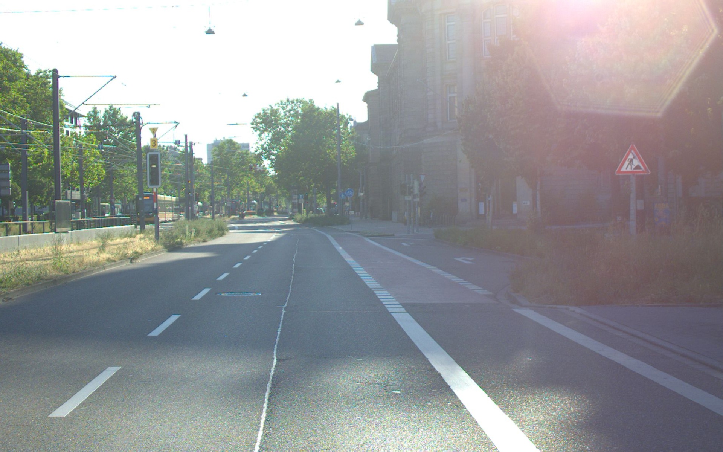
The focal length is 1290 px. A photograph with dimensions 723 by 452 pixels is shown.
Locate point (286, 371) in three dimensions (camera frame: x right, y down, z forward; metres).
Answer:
(-0.68, 1.40, 12.09)

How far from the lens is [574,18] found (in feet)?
176

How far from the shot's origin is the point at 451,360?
12.9 m

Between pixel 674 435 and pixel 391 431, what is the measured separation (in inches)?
75.4

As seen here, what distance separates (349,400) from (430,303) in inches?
398

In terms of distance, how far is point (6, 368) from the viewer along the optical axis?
12225 mm

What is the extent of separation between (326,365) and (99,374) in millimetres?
2163

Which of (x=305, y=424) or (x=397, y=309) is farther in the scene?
(x=397, y=309)

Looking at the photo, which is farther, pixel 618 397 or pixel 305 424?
pixel 618 397

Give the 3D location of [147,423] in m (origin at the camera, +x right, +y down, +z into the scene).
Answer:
(-1.51, 1.44, 9.21)

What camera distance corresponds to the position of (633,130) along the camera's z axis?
32886mm

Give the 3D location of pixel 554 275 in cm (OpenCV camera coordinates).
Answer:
(329, 91, 2180)

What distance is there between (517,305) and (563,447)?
1151 centimetres

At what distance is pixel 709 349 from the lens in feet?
44.2

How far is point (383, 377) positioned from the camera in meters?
11.7

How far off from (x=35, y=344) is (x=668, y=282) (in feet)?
32.8

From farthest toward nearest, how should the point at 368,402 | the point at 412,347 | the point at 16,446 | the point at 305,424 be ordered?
the point at 412,347
the point at 368,402
the point at 305,424
the point at 16,446

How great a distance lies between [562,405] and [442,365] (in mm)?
2514

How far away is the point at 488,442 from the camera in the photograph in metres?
8.46

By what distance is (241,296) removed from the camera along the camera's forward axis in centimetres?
2158

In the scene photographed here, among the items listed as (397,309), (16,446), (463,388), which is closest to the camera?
(16,446)

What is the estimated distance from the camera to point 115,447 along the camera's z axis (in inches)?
324
